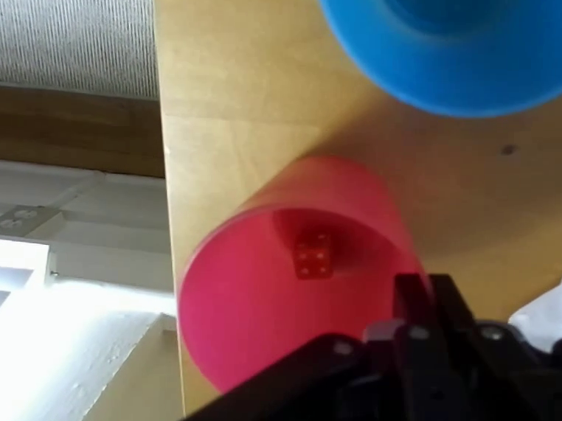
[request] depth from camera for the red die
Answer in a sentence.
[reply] It's roughly 0.230 m from the lens.
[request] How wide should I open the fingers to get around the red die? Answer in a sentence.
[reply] That'd be about 0.016 m.
